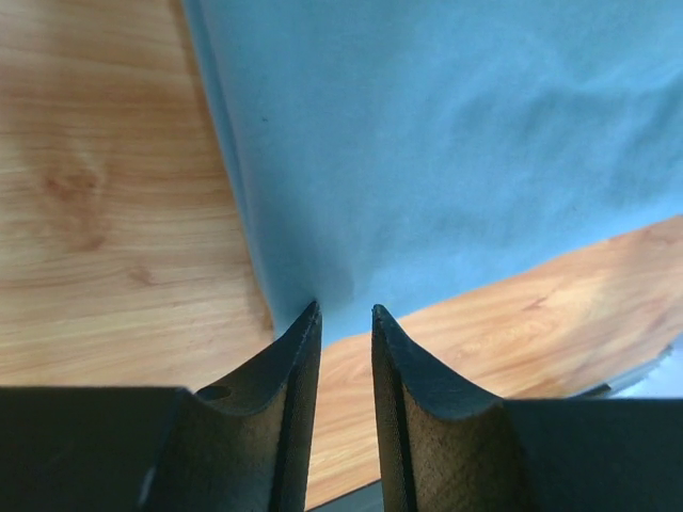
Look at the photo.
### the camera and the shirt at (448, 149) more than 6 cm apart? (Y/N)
Y

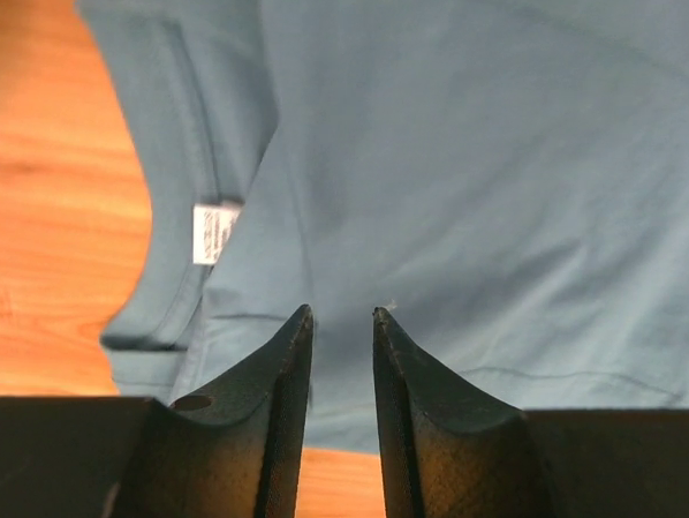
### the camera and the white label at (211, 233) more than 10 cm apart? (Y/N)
Y

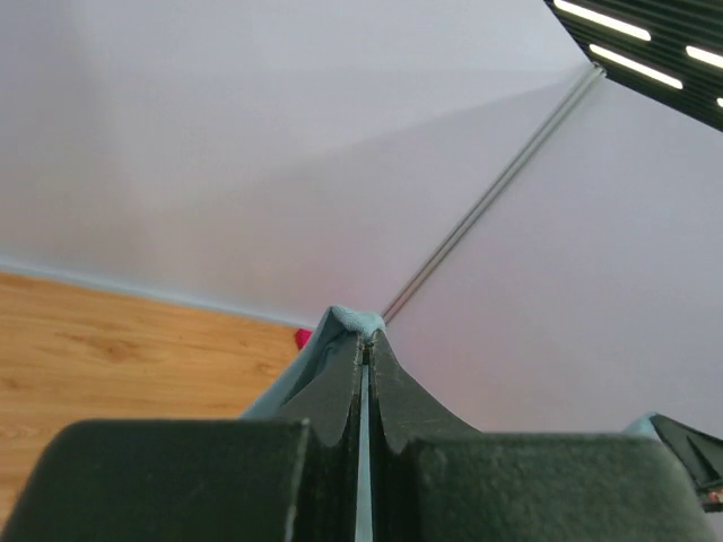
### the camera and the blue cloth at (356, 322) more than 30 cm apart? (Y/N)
N

